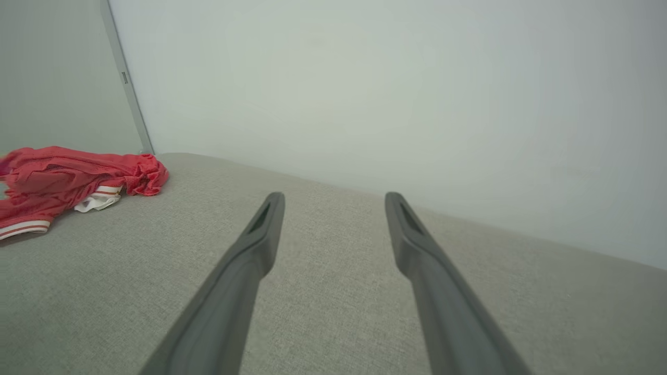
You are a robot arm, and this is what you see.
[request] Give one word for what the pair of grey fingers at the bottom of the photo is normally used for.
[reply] Gripping
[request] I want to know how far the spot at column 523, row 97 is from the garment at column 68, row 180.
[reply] 75.5 cm
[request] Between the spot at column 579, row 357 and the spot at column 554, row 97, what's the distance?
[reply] 40.0 cm
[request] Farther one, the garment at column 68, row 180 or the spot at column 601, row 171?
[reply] The spot at column 601, row 171
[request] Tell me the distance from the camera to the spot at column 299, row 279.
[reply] 28.5 cm
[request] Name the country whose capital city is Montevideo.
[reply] Montevideo is the capital of Uruguay.
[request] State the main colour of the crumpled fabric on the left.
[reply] The crumpled fabric is mainly red.
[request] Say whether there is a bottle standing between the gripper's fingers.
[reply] No, there isn't.
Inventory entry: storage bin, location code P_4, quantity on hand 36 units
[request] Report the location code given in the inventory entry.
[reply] P_4
